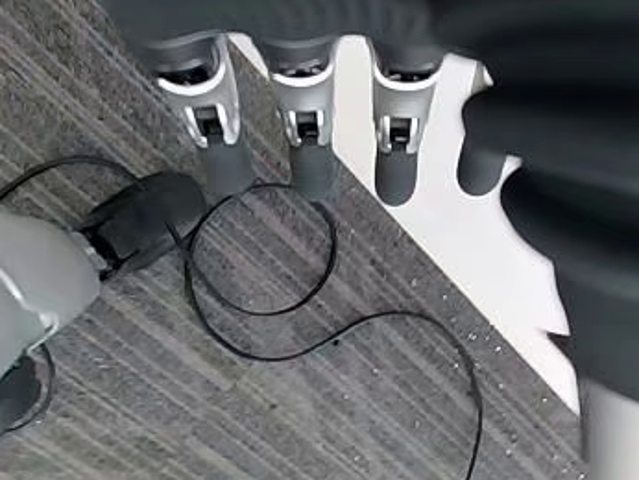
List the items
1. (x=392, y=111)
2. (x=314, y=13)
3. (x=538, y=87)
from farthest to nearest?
(x=392, y=111)
(x=314, y=13)
(x=538, y=87)

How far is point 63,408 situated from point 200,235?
241 mm

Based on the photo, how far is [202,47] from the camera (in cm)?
11.8

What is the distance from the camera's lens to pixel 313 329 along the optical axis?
690 mm

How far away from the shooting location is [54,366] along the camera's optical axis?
0.648 meters

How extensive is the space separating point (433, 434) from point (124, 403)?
38.0 centimetres

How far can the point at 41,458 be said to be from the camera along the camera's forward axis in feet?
2.147

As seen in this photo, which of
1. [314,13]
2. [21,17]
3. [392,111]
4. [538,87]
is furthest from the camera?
[21,17]

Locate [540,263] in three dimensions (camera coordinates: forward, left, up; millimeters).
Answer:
(528, -209, -21)

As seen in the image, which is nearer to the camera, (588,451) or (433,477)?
(588,451)

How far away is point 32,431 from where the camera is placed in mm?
651

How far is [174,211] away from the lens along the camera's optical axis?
623mm

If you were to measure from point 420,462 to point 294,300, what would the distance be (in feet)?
0.917

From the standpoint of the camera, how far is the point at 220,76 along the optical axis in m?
0.142

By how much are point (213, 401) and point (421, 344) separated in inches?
10.42

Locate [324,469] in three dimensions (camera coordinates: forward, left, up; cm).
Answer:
(70.2, -0.3, -29.0)

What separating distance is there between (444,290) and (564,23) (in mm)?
689

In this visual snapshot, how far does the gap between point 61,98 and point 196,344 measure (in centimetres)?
28.0

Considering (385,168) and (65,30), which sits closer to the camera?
(385,168)

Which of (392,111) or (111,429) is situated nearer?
(392,111)

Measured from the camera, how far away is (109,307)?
2.146 ft

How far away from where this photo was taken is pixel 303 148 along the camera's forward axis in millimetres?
178

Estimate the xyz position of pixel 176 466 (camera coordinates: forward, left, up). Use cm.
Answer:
(67.2, 16.8, -26.5)
